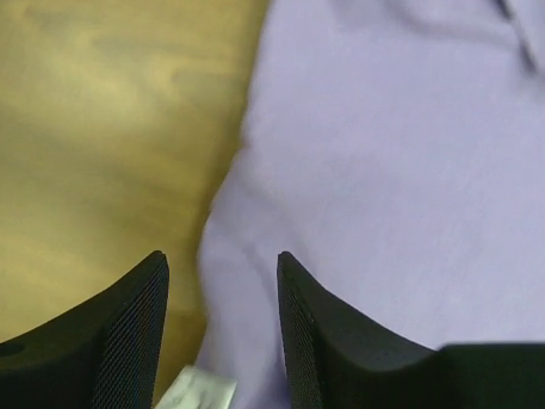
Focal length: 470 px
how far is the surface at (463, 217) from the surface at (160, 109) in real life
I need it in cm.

Approx. 15.6 cm.

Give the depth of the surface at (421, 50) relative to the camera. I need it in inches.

Approx. 8.7 in.

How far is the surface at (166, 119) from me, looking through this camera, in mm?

Approx. 201 mm.

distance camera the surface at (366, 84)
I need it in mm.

Approx. 218 mm.

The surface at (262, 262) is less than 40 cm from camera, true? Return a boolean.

True

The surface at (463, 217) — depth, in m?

Approx. 0.239 m.

